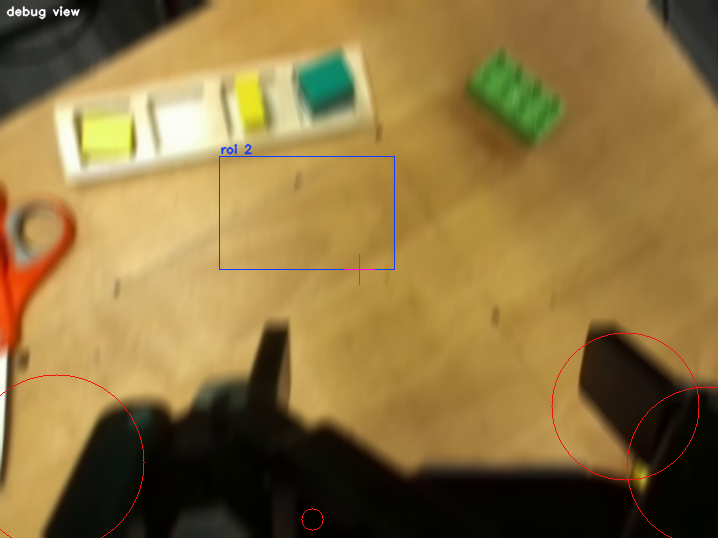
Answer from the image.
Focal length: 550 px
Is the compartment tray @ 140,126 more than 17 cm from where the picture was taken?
yes
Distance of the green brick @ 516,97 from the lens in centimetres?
38.1 cm
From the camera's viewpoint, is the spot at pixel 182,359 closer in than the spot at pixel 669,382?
no
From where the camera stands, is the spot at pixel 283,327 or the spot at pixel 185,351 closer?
the spot at pixel 283,327
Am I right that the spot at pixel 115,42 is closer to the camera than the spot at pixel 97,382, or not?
no
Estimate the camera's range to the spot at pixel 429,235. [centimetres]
38.6 cm
